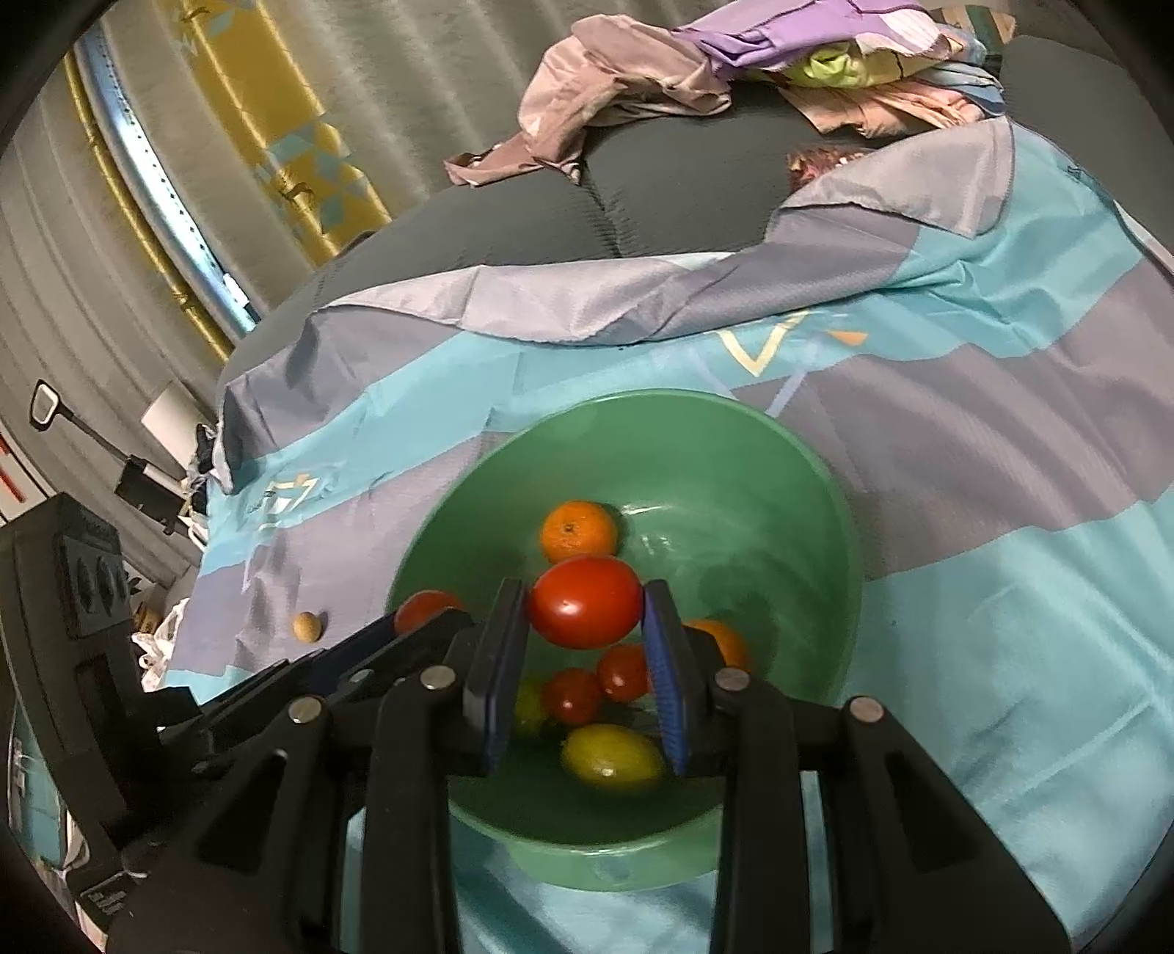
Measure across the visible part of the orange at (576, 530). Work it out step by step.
Physical size ~ 4.2 cm
Edges: (540, 535), (615, 525)
Apparent size = sqrt((615 - 540)**2 + (535 - 525)**2) = 76 px
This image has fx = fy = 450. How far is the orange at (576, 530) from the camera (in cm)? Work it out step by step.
Distance from the camera = focal length * physical size / apparent size = 450 * 4.2 / 76 = 24.9 cm
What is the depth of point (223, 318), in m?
0.82
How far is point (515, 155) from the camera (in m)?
0.47
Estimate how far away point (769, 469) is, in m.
0.19
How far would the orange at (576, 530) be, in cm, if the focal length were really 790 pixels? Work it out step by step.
Distance from the camera = focal length * physical size / apparent size = 790 * 4.2 / 76 = 43.7 cm
